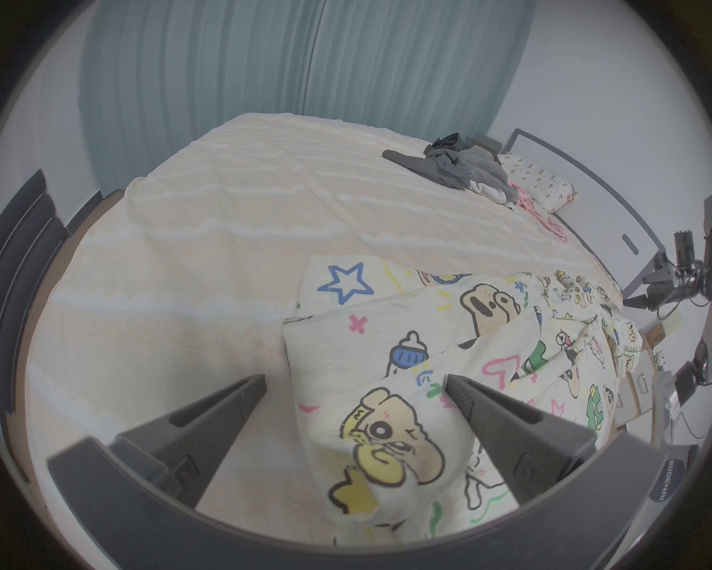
Input: How distant is pixel (185, 360) from pixel (322, 300)? I need it in m.
Output: roughly 0.080 m
Input: I need to know if pixel (402, 180) is closer than 0.44 m to the camera. Yes or no?
Output: yes
Input: Guess how far pixel (185, 360) is from the lens. I need it in m.
Output: About 0.074 m from the camera.
Input: Which object has the greater depth, pixel (322, 300) or pixel (471, 226)?
Output: Pixel (471, 226) is further.
Input: How much distance separates the camera from pixel (406, 303)? I need it in m.
Output: Maybe 0.105 m.
Input: How far does pixel (461, 169) lie from the point of view of this shot? I need it in m.
Output: About 0.367 m from the camera.
Input: What's the camera depth reading for pixel (275, 418)? I need it in m.
Output: 0.071 m or so.
